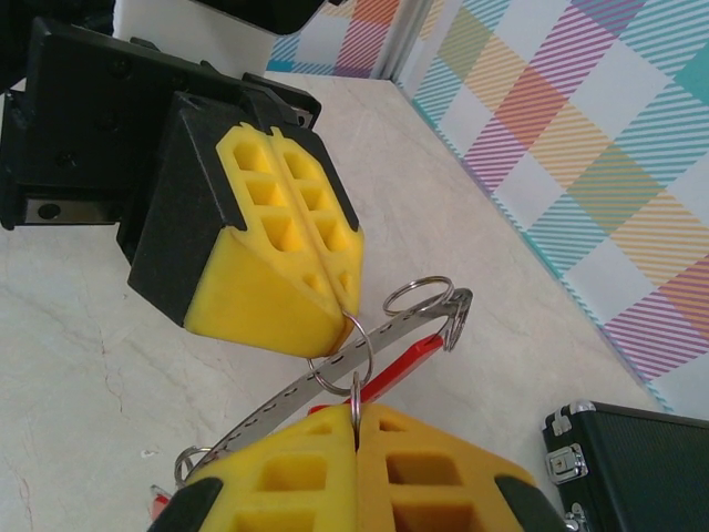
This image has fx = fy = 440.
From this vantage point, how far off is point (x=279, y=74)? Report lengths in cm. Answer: I'd say 70.2 cm.
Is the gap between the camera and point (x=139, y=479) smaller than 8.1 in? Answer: no
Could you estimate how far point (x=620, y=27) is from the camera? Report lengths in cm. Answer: About 53.1 cm from the camera.
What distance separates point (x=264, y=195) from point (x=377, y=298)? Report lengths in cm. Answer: Around 36.8 cm, point to point.
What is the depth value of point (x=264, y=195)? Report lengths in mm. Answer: Roughly 117 mm.
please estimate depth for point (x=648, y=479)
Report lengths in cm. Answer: Point (x=648, y=479) sits about 36.7 cm away.
